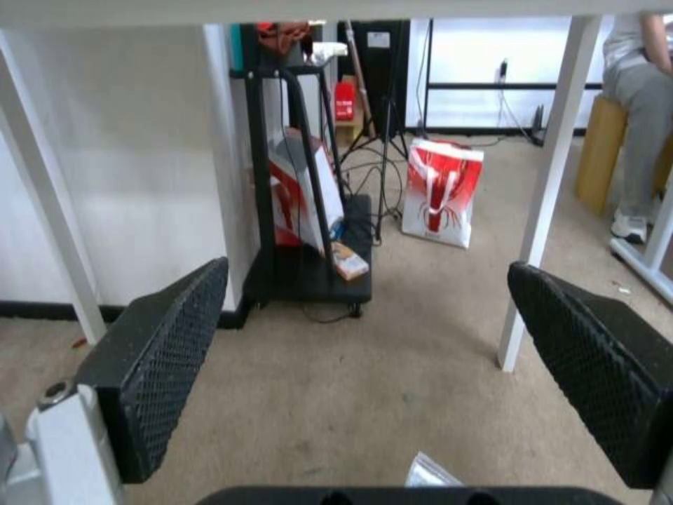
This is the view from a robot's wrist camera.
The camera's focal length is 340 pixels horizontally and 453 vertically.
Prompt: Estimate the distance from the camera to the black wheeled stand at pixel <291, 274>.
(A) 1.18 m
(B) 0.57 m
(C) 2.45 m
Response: (A) 1.18 m

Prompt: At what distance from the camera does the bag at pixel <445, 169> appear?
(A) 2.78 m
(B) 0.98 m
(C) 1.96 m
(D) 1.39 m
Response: (D) 1.39 m

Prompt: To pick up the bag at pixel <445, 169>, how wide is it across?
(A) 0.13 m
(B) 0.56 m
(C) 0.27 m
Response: (C) 0.27 m

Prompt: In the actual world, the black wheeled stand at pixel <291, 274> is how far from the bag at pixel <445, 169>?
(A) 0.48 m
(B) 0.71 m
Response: (B) 0.71 m

